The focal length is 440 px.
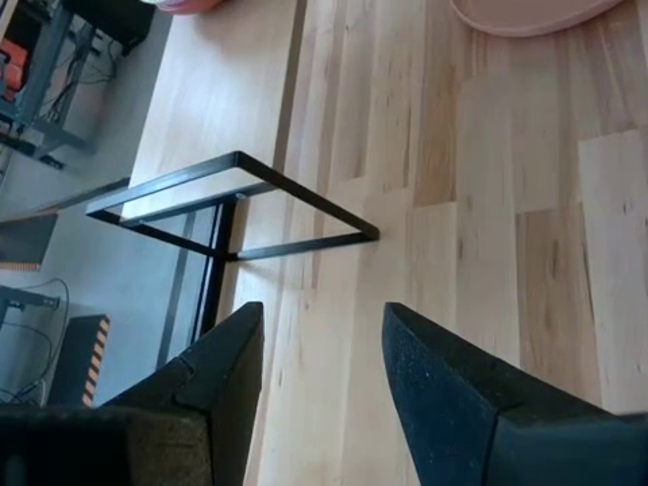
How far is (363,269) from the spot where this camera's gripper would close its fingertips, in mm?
295

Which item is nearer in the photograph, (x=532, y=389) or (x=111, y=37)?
(x=532, y=389)

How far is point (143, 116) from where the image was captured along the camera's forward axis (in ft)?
9.462

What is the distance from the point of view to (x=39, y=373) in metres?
2.537

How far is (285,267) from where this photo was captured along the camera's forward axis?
46.1 centimetres

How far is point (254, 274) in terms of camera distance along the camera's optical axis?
1.588 ft

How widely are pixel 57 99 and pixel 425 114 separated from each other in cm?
397.0

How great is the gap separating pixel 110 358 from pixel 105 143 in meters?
1.754

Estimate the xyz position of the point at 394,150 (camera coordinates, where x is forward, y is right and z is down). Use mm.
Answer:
(428, 67, -89)

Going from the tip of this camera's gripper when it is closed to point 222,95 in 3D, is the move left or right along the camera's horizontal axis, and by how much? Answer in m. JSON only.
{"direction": "left", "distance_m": 0.088}

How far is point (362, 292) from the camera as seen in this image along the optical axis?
0.396m

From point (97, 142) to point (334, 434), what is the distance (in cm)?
350.1

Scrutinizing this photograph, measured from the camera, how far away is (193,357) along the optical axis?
0.238 ft

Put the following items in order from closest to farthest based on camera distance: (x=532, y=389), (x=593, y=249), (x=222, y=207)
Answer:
(x=532, y=389) < (x=593, y=249) < (x=222, y=207)

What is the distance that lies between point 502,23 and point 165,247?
2037 mm

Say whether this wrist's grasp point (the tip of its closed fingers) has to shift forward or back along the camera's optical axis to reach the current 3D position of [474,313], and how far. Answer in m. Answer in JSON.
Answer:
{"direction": "forward", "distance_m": 0.223}

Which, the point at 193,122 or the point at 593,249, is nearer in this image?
the point at 593,249

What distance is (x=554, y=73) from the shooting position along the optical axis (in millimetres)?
360

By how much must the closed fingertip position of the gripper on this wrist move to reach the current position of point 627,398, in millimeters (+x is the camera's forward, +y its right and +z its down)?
(157, 175, 71)

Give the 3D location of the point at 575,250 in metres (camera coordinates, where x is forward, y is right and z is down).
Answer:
(0.308, 0.169, 0.005)

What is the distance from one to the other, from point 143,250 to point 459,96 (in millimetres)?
2201

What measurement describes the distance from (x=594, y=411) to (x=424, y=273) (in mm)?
309

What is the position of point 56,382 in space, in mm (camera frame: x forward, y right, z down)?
(2387, -1550, 808)

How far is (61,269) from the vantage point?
2.858m

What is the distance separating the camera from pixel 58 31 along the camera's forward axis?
10.790 feet

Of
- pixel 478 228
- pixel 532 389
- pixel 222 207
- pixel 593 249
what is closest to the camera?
pixel 532 389
